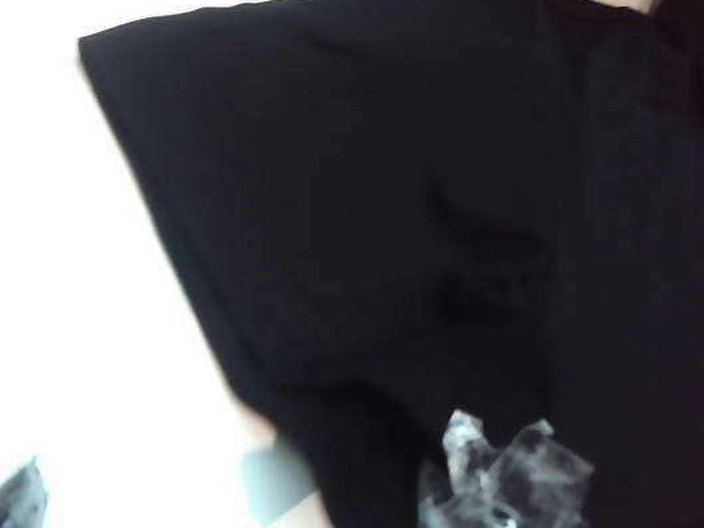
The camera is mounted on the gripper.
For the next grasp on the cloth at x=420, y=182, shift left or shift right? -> The cloth at x=420, y=182? right.
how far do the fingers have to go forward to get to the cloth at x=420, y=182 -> 4.7 in or so.
